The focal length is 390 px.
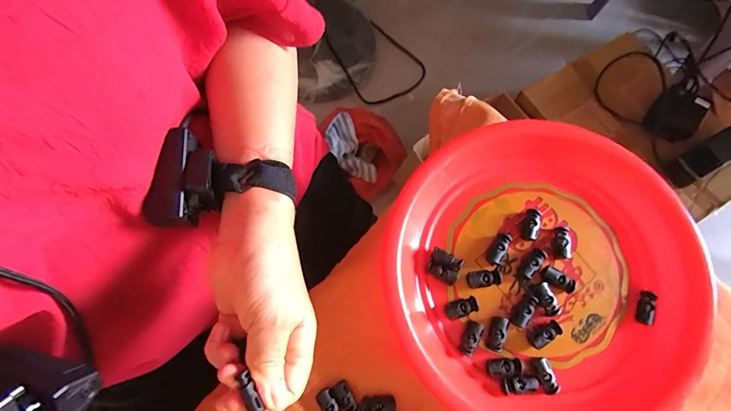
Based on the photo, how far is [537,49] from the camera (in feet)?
3.49

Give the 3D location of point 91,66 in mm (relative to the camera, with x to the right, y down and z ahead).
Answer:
(-132, -67, 188)

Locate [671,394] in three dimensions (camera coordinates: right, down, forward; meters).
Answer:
(0.229, 0.141, 0.289)

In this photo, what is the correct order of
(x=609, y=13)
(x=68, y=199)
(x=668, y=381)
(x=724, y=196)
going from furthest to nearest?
(x=609, y=13) → (x=724, y=196) → (x=668, y=381) → (x=68, y=199)

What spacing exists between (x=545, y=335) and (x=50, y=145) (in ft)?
1.15

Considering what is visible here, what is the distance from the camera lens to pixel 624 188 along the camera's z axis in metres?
0.34

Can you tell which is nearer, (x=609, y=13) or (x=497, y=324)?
(x=497, y=324)

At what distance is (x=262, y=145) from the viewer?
0.945ft

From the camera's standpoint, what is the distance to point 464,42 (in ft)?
3.64

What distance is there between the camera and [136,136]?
0.23 metres

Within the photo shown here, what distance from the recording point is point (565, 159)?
1.155ft

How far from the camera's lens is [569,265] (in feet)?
1.09

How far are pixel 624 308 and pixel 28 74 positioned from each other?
42.4 centimetres

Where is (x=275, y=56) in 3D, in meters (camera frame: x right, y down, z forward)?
(-0.072, -0.119, 0.310)

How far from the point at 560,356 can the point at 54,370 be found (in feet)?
1.20

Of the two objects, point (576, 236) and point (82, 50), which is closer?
point (82, 50)

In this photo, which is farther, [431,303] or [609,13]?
[609,13]

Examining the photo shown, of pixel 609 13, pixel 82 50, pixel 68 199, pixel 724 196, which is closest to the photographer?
pixel 82 50

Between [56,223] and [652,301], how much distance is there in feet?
1.45

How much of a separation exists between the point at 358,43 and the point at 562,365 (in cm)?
87.9

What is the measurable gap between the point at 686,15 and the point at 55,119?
4.469 feet

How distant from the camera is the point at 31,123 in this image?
0.18 metres

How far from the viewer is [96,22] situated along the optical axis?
181 millimetres
